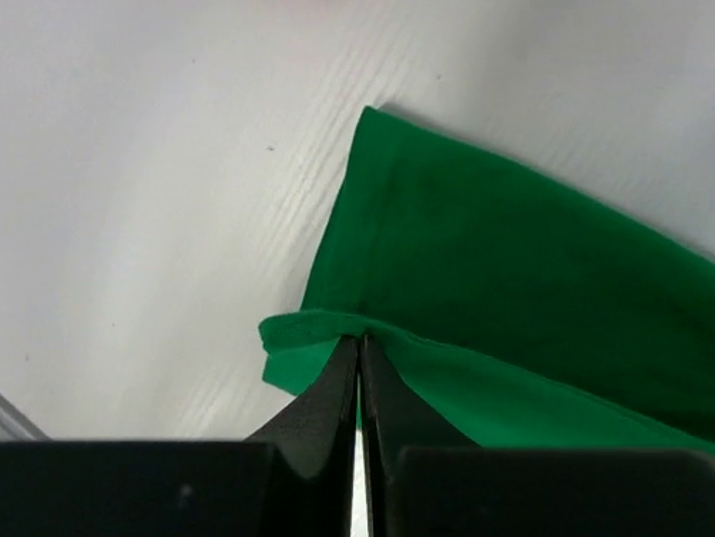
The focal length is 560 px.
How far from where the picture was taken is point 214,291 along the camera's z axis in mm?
299

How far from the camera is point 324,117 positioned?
24.4 centimetres

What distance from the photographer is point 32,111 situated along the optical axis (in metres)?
0.313

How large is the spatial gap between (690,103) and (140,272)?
0.903 ft

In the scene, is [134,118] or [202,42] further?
[134,118]

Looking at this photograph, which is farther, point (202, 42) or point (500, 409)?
point (202, 42)

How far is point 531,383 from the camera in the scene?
0.746 ft

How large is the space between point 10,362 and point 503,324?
0.350m

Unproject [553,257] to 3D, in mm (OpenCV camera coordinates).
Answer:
(77, -4, 219)

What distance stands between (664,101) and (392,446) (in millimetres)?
173

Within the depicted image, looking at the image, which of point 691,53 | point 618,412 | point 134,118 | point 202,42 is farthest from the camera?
point 134,118

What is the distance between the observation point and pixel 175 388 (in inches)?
13.16

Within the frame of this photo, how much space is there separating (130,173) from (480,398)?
0.211 meters

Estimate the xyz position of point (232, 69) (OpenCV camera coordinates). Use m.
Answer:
(-0.056, -0.090, 0.255)

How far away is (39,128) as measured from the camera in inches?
12.38

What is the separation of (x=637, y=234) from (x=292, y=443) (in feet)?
0.565

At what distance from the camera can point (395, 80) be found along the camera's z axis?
0.745 feet

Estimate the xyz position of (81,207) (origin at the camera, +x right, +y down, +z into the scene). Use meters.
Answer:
(-0.156, -0.035, 0.320)

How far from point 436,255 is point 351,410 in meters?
0.149

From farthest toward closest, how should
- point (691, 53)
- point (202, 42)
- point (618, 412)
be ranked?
1. point (202, 42)
2. point (618, 412)
3. point (691, 53)

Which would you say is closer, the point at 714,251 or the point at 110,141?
the point at 714,251

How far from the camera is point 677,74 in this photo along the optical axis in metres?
0.188

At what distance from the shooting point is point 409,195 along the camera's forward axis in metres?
0.235
